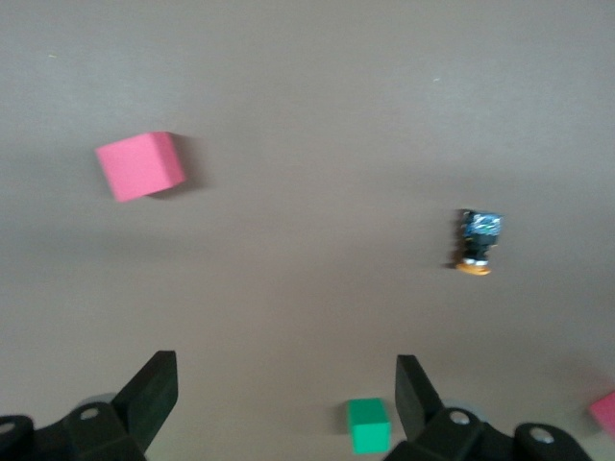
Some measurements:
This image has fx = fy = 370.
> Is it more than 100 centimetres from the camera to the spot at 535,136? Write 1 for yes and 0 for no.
0
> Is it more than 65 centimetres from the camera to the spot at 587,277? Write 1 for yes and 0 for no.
0
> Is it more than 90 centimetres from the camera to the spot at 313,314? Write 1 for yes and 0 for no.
0
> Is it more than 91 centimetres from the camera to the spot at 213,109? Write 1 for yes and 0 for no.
0
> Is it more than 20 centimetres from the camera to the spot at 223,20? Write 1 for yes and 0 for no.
1
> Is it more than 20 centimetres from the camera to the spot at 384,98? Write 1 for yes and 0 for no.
1
